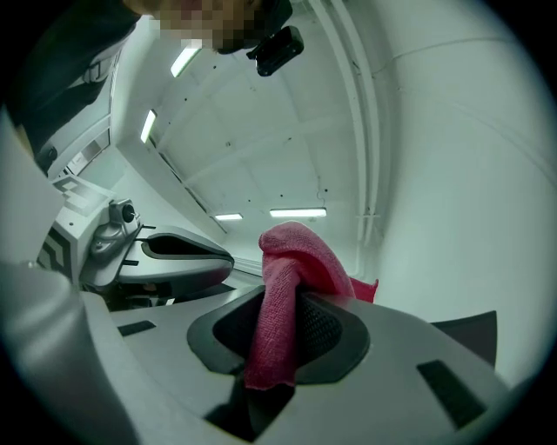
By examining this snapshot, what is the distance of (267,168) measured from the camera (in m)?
2.558

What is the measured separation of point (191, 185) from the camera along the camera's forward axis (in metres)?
3.849

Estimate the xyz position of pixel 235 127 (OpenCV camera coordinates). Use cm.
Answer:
(-80.2, -177.7, 206.6)

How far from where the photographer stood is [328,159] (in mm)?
2024

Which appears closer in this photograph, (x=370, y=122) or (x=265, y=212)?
(x=370, y=122)

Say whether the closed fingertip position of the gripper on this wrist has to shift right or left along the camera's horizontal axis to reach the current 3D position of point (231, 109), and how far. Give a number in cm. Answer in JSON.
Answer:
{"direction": "left", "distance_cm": 81.3}

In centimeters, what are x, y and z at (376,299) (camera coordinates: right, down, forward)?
(212.4, 166.6, 224.3)

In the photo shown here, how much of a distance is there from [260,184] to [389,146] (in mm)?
2534

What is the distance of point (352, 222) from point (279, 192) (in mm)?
1784

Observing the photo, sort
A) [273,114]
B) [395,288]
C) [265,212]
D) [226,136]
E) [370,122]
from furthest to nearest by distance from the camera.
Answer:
[265,212]
[226,136]
[273,114]
[395,288]
[370,122]

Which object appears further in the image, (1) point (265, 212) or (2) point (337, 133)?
(1) point (265, 212)

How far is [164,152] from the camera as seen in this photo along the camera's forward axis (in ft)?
10.046

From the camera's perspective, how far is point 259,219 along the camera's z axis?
4.036 metres

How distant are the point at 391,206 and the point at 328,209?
131.5 cm

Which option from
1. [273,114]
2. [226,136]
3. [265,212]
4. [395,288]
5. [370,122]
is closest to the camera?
[370,122]

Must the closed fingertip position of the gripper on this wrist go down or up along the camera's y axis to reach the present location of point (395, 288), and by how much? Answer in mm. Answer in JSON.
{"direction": "down", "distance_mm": 849}

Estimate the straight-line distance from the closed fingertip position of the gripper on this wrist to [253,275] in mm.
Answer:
4410

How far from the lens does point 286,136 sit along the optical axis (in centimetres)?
193.4

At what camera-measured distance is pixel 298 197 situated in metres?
2.919

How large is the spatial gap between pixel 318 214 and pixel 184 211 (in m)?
4.401

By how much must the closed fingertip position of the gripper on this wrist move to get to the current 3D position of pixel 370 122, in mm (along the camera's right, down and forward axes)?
(912, -1054, 850)

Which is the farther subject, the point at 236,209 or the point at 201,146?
the point at 236,209

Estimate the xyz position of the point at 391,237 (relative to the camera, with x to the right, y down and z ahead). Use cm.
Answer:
(177.7, 23.3, 170.9)

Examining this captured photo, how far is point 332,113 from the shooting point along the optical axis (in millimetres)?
1455

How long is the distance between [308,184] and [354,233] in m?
1.613

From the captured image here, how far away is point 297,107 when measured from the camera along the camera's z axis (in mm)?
1549

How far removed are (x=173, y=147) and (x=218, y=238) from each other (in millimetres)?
3804
